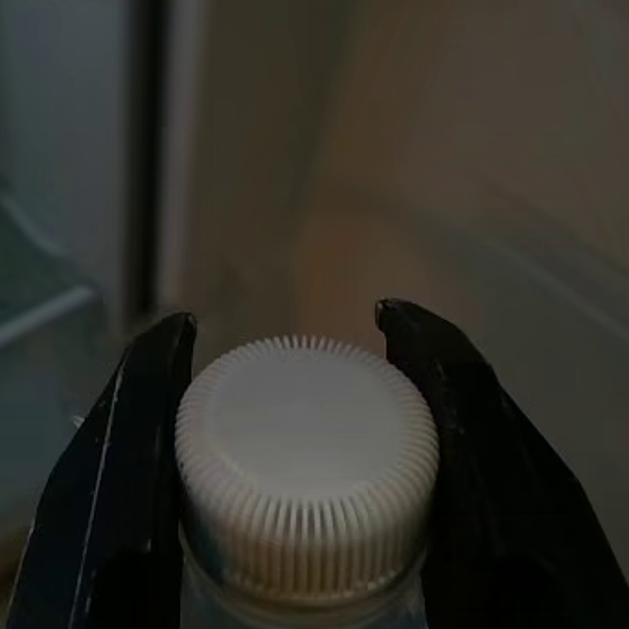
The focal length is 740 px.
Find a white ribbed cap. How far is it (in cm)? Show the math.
Location: (304, 436)
Endpoints: (307, 339), (307, 607)
Apparent size = 607 - 339 = 268 px
Real size ≈ 2.9 cm
Depth = focal length * real size / apparent size = 740 * 2.9 / 268 = 8.0 cm
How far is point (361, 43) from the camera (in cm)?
23.2
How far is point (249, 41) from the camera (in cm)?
23.2
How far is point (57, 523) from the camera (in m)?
0.069
